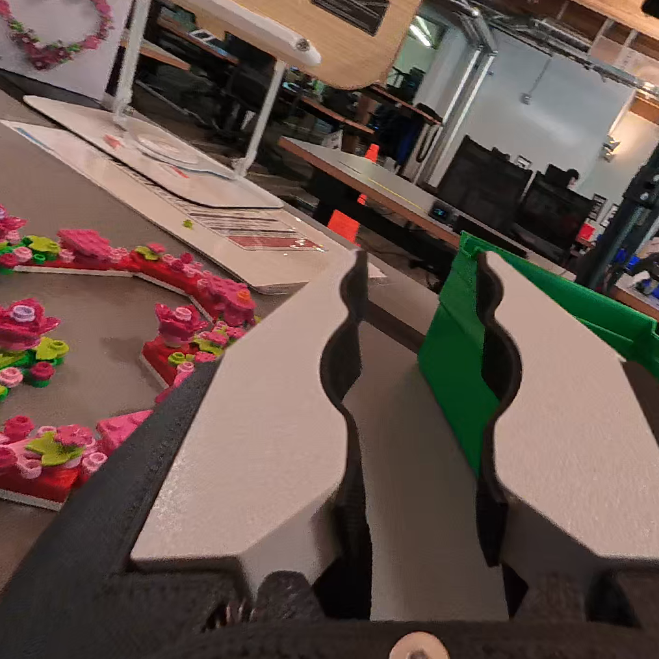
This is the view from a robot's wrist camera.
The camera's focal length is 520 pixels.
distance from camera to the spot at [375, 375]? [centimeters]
35 centimeters from the camera.
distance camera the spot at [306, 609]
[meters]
It's roughly 0.06 meters from the lens.
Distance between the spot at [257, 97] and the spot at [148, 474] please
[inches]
Roughly 184 inches.
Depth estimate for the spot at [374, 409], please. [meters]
Approximately 0.31 meters.
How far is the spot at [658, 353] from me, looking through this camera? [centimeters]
39 centimeters or so.
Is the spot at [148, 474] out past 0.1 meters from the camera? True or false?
false
